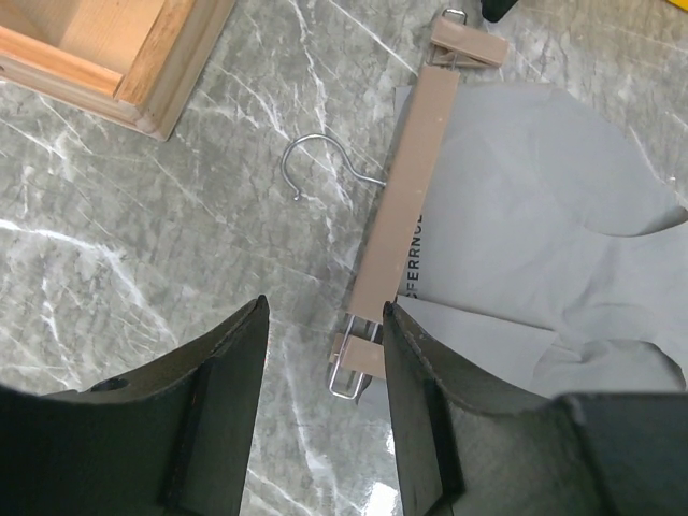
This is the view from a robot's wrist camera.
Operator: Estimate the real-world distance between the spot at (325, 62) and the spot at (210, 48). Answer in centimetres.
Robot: About 8.4 centimeters apart.
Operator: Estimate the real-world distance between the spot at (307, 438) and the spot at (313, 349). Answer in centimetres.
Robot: About 5.7 centimeters apart.
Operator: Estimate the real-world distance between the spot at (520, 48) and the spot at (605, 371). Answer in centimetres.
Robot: About 25.5 centimeters apart.
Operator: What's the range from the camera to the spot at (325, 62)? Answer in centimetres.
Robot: About 31.6 centimeters.
